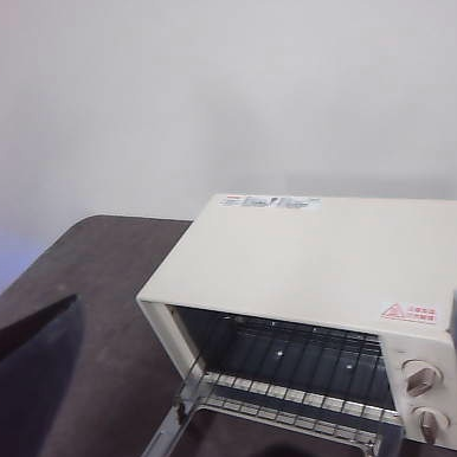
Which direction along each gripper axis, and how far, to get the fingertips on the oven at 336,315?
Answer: right 6.0 centimetres / down 21.7 centimetres / forward 34.2 centimetres
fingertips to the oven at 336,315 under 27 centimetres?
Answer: no
